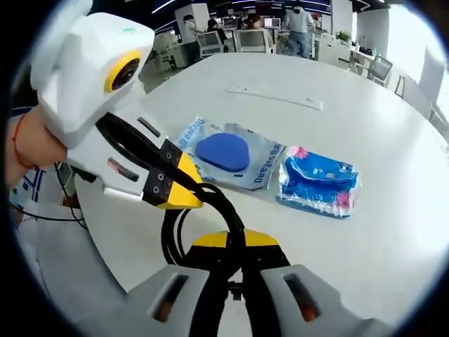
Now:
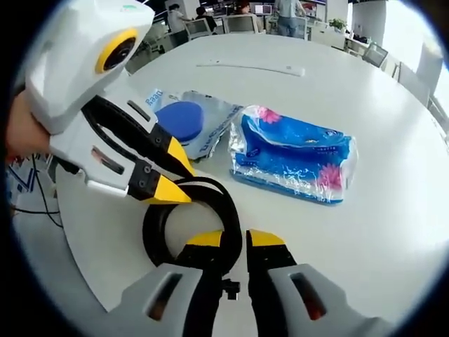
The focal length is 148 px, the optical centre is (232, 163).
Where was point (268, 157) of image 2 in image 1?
[303, 187]
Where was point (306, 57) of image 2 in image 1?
[321, 85]
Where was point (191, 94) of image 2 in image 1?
[233, 126]
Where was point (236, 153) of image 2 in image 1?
[282, 184]
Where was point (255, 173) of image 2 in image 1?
[295, 199]
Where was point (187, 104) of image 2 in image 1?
[231, 137]
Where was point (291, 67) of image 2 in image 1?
[311, 99]
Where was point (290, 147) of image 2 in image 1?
[318, 180]
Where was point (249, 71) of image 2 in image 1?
[276, 103]
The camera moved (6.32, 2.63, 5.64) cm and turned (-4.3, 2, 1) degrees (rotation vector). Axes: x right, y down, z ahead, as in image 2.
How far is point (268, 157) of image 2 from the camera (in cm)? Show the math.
Same point in image 1: (303, 187)
Lens distortion: too large to triangulate
Estimated depth ~ 15.7 cm
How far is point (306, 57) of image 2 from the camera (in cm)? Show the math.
Same point in image 1: (321, 85)
Lens distortion: too large to triangulate
Estimated depth ~ 34.8 cm
